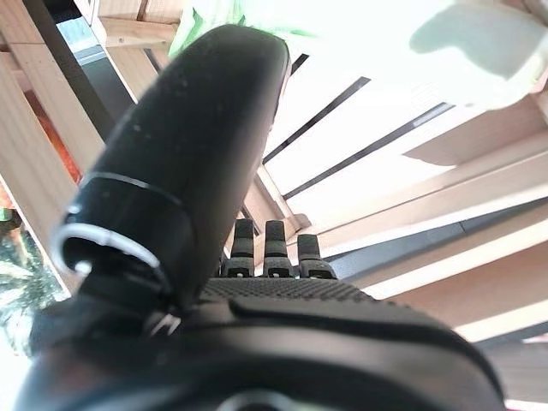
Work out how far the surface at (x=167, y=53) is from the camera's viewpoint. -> 16.5 inches
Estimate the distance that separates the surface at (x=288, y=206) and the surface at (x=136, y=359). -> 16.8 inches
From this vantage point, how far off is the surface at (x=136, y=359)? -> 1.8 inches
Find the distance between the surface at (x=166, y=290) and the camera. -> 2.1 inches
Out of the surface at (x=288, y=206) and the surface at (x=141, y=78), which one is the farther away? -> The surface at (x=288, y=206)
